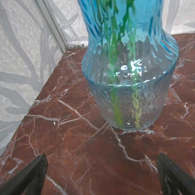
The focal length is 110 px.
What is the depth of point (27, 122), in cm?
26.4
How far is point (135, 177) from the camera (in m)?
0.155
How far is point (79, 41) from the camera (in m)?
0.444
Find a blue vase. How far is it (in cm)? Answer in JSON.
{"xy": [128, 84], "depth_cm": 11.1}
